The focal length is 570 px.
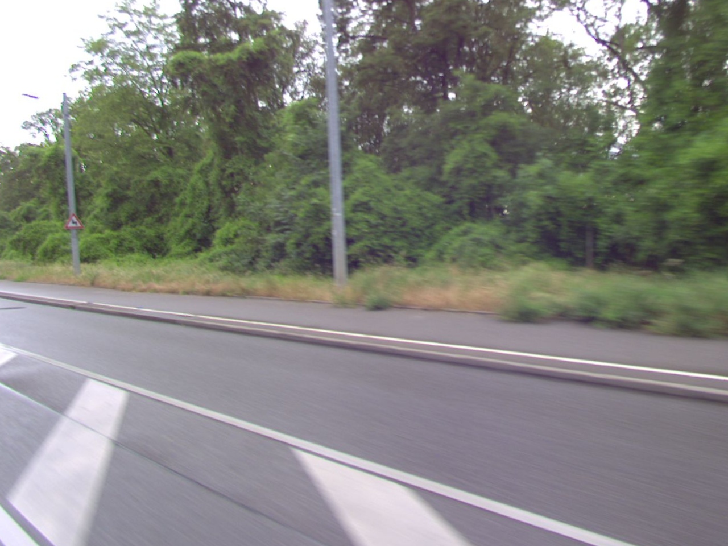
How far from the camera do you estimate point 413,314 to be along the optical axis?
37.2 feet

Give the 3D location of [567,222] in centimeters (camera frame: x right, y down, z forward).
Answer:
(542, -131, 1469)

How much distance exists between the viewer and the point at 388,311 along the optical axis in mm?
12002

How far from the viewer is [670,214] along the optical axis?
11.7m

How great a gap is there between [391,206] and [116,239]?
2385cm

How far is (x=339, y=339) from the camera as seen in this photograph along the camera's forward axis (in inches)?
371

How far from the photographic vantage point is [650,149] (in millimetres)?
14089

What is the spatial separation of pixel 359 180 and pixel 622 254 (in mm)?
7944

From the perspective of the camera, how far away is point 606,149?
14.7 metres

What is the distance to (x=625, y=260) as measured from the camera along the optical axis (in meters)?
14.4

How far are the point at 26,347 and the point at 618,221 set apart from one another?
13473 millimetres

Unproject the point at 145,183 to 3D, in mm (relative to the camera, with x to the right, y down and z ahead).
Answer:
(-13650, -5515, 36674)

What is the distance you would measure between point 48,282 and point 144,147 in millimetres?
11197

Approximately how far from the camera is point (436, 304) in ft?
38.4

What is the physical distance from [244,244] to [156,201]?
23189 millimetres

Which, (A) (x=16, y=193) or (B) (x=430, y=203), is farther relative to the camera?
(A) (x=16, y=193)

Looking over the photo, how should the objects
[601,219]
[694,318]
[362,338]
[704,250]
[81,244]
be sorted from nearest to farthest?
1. [694,318]
2. [362,338]
3. [704,250]
4. [601,219]
5. [81,244]

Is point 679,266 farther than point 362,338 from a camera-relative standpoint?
Yes

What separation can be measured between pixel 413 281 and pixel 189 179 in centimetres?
3021

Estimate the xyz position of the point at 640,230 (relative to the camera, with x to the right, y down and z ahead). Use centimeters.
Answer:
(623, -93, 1234)

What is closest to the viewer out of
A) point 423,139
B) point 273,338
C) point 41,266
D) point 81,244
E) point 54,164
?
point 273,338

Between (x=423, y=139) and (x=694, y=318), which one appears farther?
(x=423, y=139)

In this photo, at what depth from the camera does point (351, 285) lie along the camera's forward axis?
584 inches
